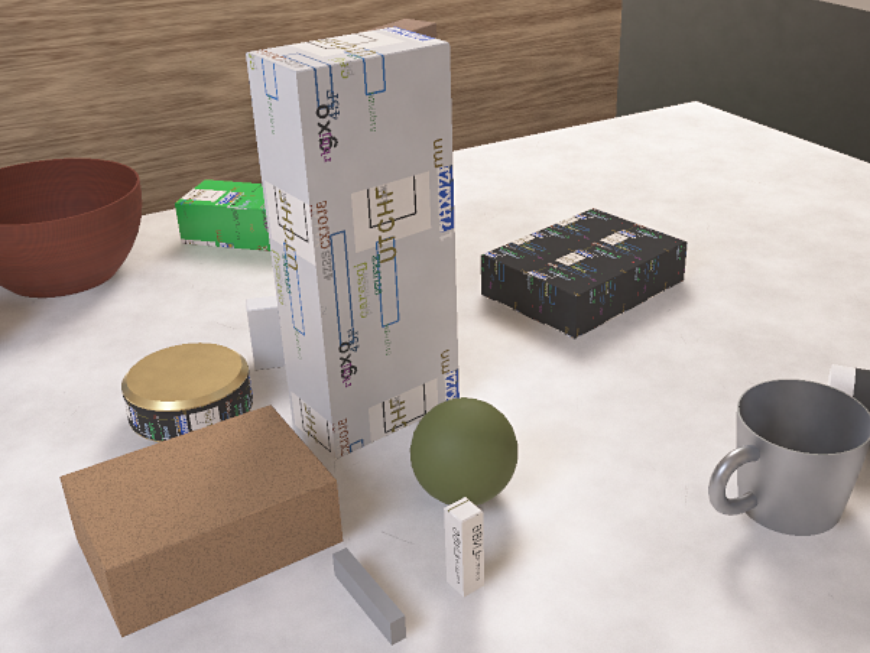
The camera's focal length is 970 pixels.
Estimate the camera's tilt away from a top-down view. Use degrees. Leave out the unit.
61
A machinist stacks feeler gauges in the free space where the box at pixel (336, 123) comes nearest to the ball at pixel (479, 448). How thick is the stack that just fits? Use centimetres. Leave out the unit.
5
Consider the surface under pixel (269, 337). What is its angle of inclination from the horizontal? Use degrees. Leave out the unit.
90
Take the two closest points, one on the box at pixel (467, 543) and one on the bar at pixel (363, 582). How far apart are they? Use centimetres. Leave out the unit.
4
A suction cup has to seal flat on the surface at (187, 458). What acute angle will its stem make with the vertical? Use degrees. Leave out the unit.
0
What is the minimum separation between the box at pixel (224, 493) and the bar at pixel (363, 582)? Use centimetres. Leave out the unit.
2
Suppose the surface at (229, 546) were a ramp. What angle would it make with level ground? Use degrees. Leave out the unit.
90
